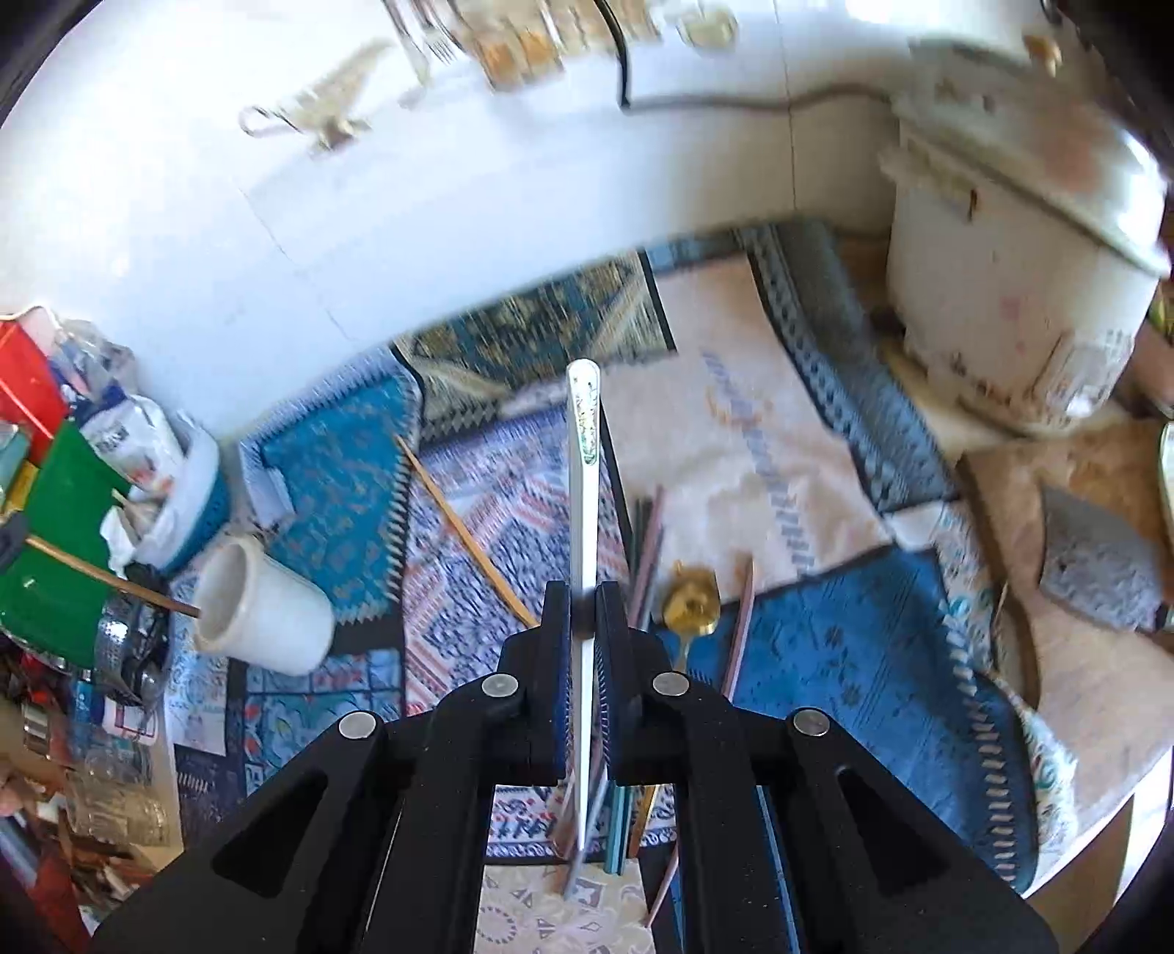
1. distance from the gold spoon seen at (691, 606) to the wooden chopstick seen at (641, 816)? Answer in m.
0.128 m
